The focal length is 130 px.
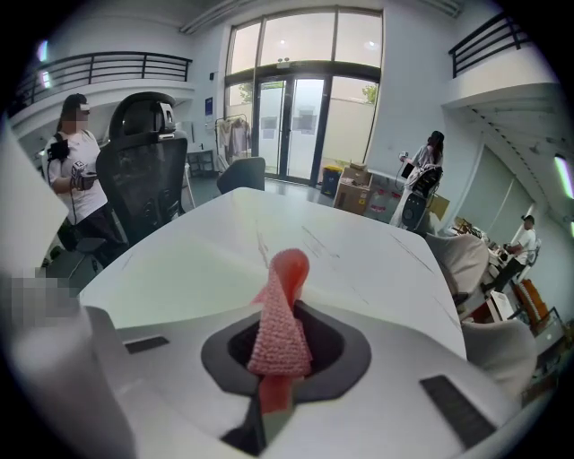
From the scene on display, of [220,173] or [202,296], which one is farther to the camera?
[220,173]

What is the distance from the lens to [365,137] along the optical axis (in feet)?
6.982

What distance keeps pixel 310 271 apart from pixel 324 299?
0.180 feet

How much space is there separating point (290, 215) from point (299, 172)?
303.1cm

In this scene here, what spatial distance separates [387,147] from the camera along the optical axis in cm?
190.4

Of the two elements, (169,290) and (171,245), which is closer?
(169,290)

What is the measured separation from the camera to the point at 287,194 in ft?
8.578

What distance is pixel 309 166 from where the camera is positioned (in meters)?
2.867

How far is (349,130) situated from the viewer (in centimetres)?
217.6

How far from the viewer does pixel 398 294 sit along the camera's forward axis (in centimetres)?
18.9

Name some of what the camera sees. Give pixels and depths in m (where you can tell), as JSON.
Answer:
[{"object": "cloth", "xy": [280, 324]}, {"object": "mat", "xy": [171, 291], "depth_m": 0.160}]

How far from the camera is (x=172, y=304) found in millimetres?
146

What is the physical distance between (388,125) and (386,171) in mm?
866

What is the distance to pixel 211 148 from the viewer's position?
3.044m

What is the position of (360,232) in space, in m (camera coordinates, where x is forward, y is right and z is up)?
(0.335, 0.188, 0.003)

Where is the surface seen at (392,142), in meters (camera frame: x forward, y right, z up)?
(1.816, 1.841, 1.632)

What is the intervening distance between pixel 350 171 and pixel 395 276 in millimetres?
2385

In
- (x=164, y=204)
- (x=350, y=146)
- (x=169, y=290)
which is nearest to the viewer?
(x=169, y=290)
